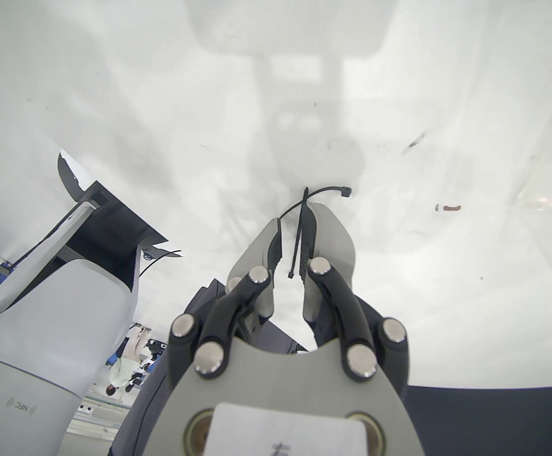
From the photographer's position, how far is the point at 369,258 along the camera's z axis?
5.81 inches

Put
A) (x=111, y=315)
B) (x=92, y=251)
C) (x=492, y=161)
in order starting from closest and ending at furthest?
(x=492, y=161) → (x=111, y=315) → (x=92, y=251)

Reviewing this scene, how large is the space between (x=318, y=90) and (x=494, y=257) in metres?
0.146

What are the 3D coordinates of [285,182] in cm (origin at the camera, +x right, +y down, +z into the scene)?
(0.1, -1.9, 11.4)

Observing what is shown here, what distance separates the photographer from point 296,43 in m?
0.071

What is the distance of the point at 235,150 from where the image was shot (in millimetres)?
106

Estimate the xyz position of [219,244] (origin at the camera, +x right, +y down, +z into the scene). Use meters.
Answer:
(-0.054, 0.023, 0.171)

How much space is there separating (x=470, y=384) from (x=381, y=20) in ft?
1.872

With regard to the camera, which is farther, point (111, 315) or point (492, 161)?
point (111, 315)

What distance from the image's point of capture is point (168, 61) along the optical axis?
8.1 cm

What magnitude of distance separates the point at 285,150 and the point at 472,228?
111 millimetres

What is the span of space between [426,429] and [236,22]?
0.803 meters

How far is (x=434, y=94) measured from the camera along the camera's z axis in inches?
2.91

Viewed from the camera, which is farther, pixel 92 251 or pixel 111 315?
pixel 92 251

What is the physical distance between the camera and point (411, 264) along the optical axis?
143 mm

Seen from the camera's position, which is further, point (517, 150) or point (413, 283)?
point (413, 283)

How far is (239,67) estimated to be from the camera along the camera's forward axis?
3.11 inches

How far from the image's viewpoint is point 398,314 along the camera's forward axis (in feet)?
0.652

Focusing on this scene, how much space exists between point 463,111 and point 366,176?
0.043 m

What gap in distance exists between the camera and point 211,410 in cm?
4.7

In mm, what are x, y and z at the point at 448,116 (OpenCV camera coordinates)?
(63, -39, 78)

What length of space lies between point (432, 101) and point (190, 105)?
101 millimetres

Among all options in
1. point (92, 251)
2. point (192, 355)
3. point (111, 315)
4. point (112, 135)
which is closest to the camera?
point (192, 355)
